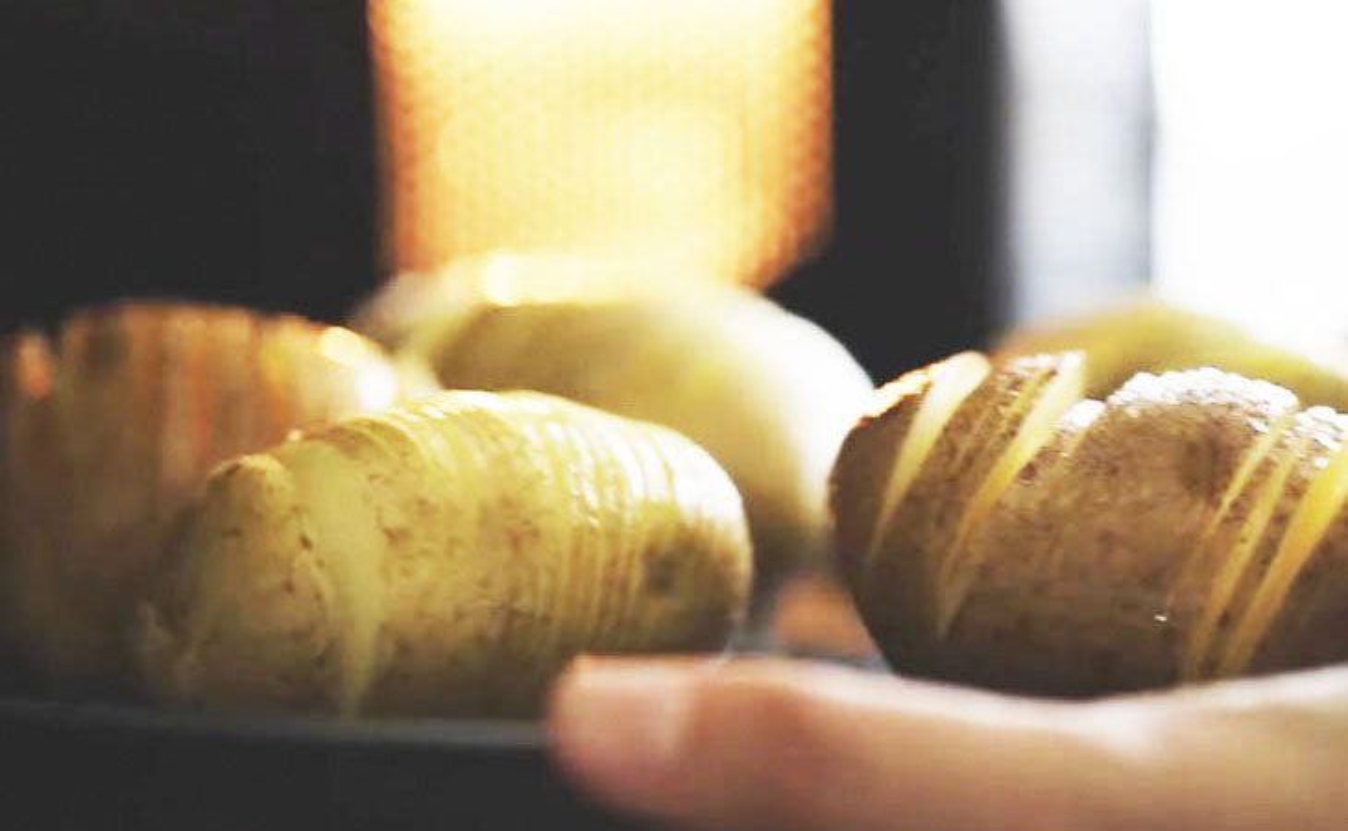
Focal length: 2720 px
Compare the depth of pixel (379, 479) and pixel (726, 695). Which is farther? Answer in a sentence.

Depth comparison of pixel (379, 479) and pixel (726, 695): the farther is pixel (379, 479).

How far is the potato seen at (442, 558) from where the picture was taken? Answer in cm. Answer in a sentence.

Along the camera's viewing axis, the potato seen at (442, 558) is 37.7 cm out.

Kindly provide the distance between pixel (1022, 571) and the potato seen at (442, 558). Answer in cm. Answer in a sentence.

The Euclidean distance from pixel (1022, 571) to the potato seen at (442, 558) measures 8.0 cm.

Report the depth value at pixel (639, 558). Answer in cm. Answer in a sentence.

In camera coordinates, pixel (639, 558) has a depth of 39.1 cm.

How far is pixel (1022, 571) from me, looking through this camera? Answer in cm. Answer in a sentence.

Pixel (1022, 571) is at a depth of 36.3 cm.

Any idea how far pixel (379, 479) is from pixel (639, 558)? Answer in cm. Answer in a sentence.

The distance of pixel (379, 479) from pixel (639, 558) is about 4.0 cm.

